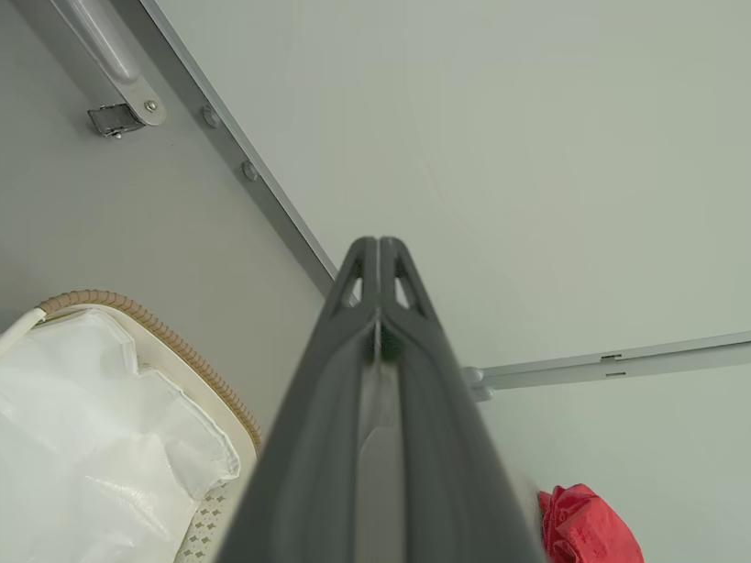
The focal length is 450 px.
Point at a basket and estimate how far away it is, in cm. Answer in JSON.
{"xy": [162, 349], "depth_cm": 41.0}
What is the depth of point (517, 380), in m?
0.913
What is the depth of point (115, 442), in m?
0.426
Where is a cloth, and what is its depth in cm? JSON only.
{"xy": [590, 545], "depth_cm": 52.6}
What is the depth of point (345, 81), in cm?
60.0
